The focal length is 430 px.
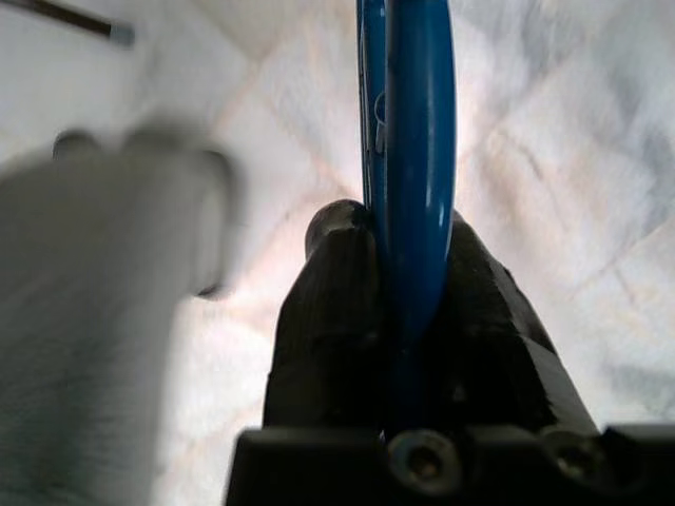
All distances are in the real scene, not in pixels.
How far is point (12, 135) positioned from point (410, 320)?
0.638 m

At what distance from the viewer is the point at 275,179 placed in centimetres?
56.4

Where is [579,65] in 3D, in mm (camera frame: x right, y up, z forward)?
(323, 242, 573)

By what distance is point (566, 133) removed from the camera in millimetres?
594

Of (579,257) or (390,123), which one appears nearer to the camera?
(390,123)

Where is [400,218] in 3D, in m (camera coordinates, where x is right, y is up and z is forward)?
(0.009, 0.004, 0.061)

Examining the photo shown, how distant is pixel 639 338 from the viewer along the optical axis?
2.251 feet

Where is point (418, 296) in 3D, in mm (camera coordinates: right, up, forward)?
(11, -7, 62)

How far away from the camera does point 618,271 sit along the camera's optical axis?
2.145 ft

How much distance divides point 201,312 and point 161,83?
30.7 centimetres

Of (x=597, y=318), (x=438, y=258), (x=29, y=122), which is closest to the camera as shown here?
(x=438, y=258)

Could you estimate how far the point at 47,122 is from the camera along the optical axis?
0.523 metres

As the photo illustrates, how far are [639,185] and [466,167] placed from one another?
0.262 metres

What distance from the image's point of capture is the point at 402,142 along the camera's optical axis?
0.200ft

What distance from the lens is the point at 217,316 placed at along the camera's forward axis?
0.607m

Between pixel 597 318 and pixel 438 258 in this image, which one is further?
pixel 597 318

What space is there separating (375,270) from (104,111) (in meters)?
0.573

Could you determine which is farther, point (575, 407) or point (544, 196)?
point (544, 196)

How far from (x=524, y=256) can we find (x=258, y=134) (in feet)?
1.383

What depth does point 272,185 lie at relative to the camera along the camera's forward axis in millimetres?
565

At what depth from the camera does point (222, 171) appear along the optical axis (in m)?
0.555

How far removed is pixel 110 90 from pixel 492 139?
0.500 metres

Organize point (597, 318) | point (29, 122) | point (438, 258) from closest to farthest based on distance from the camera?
point (438, 258) < point (29, 122) < point (597, 318)
